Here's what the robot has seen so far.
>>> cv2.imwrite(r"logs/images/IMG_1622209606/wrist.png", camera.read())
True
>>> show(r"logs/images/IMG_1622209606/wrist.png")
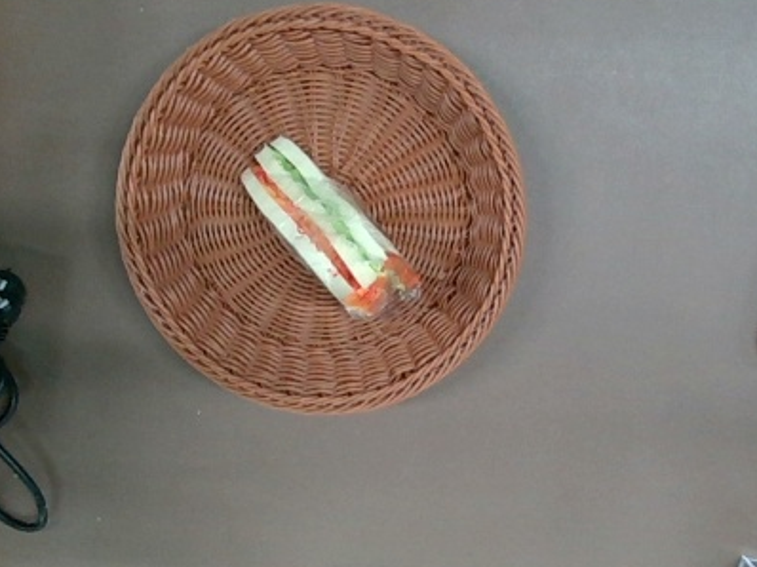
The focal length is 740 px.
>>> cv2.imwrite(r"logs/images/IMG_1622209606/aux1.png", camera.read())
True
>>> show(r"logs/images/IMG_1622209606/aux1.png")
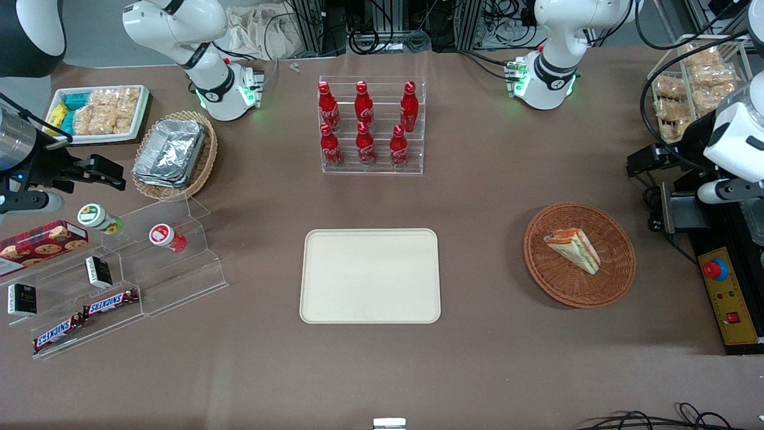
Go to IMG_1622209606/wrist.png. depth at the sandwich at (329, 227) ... 0.499 metres.
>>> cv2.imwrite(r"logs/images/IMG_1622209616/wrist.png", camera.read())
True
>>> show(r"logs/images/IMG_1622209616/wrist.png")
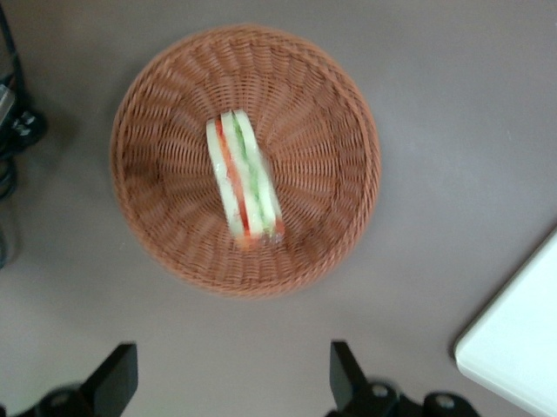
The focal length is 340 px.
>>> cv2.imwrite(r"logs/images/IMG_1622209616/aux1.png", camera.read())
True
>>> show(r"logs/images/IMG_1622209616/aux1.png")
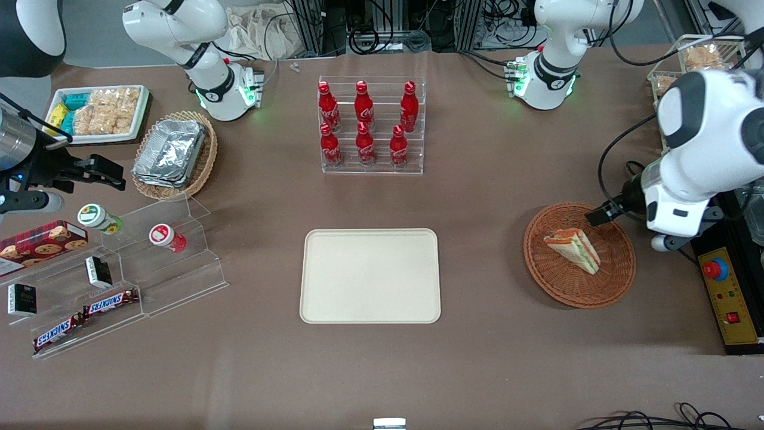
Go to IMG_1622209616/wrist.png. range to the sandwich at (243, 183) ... 0.332 metres.
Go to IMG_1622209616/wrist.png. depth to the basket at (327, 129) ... 0.399 metres.
